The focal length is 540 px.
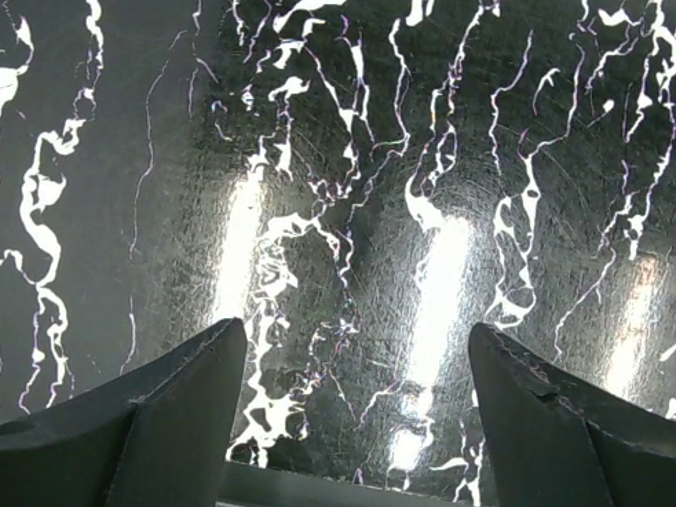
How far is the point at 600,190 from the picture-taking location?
308mm

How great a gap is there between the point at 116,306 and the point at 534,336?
251mm

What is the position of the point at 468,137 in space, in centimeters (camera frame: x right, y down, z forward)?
(7.5, -6.6, 30.6)

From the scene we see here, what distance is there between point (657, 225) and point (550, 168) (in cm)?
7.5

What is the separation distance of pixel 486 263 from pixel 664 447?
254mm

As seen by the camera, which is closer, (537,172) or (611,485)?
(611,485)

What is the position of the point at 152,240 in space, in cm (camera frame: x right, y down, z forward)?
(-10.7, -0.7, 31.6)

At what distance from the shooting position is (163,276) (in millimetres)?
318

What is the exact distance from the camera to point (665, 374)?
0.32 m

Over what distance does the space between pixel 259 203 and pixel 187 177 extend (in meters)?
0.04

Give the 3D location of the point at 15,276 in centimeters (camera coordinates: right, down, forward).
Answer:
(-18.8, 1.3, 32.0)

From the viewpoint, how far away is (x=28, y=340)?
324mm

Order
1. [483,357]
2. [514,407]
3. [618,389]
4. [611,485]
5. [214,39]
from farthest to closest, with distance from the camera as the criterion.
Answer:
[618,389] > [214,39] > [483,357] > [514,407] > [611,485]

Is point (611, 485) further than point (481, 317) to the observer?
No

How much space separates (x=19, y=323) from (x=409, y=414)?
0.785ft

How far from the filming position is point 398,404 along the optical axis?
1.068 ft

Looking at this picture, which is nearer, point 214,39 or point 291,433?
point 214,39

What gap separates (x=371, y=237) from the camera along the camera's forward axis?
0.31m

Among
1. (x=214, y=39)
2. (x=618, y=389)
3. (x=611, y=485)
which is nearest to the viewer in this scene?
(x=611, y=485)

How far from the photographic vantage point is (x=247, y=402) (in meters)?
0.33

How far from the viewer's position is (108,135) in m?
0.31

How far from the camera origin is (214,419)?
12.0 centimetres

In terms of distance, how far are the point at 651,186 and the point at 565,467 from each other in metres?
0.28
